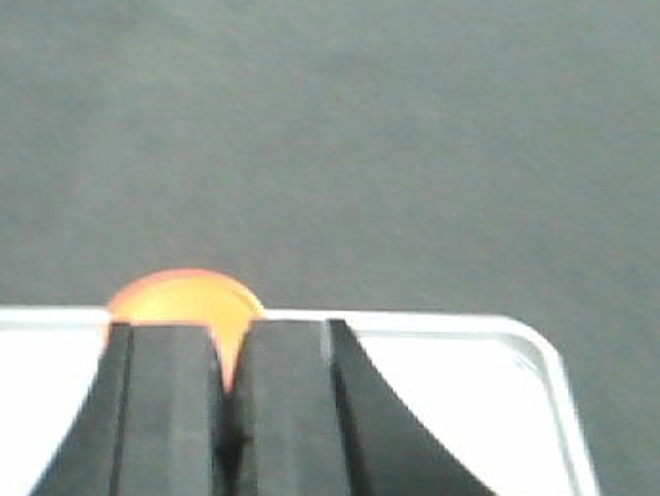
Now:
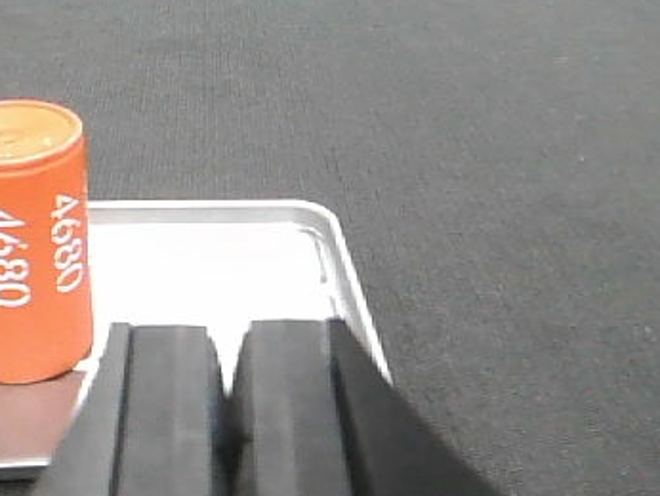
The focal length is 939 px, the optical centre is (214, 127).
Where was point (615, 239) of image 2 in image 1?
out of view
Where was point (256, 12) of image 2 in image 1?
[443, 10]
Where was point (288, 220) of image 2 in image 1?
[501, 345]
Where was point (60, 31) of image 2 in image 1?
[224, 42]
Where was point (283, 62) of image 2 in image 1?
[477, 87]
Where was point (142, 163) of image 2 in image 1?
[320, 242]
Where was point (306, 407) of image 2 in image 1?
on the gripper
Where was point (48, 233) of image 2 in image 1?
hidden
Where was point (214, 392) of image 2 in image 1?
on the gripper
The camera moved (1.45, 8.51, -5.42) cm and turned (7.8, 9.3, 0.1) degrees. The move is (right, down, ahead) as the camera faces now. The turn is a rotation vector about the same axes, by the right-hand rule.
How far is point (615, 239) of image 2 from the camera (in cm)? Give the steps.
In image 1: out of view, so can't triangulate
Estimated depth ≈ 39.1 cm
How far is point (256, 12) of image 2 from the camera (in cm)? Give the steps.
In image 1: (443, 10)
Lens distortion: small
Corrected for the turn = (443, 10) rotated by (-7.8, -9.3, -0.1) degrees = (285, 140)
Shift in y = 140 - 12 = 128 px
Pixels from centre = 140 - 127 = 13 px
Depth = (focal length × move down - pixels from centre × move ahead) / shift = (939 × 8.51 - 13 × (-5.42)) / 128 = (7990.89 - (-70.46)) / 128 = 8061.35 / 128 = 63.0 cm
